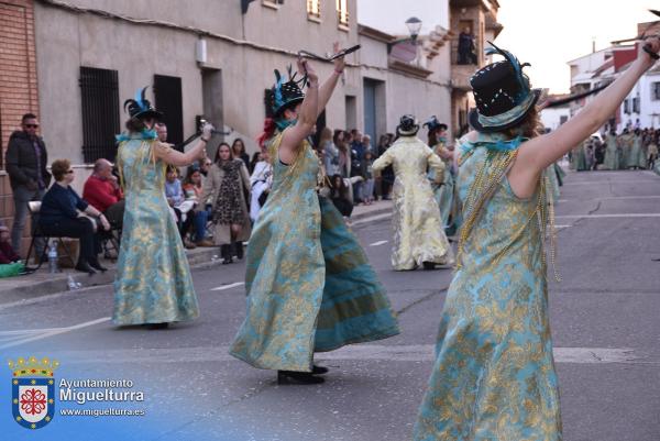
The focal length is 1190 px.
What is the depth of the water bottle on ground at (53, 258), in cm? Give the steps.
Opposite edges: (53, 239), (52, 273)
Real size ≈ 40.9 cm
Size in pixels = √((53 − 52)² + (273 − 239)²) = 34 px
Distance = focal length × real size ÷ size in pixels = 1190 × 40.9 ÷ 34 = 1431.5 cm
